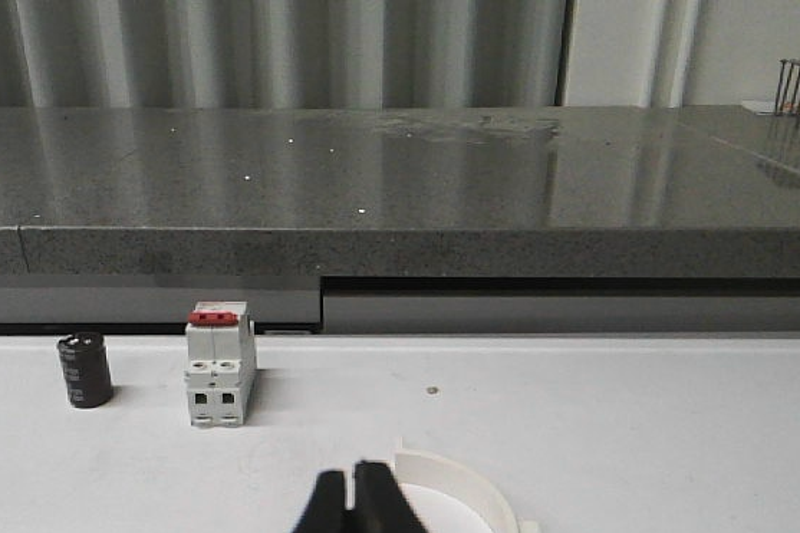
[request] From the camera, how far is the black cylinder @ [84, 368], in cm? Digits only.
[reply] 48.1
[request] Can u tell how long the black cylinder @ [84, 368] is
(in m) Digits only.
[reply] 0.053
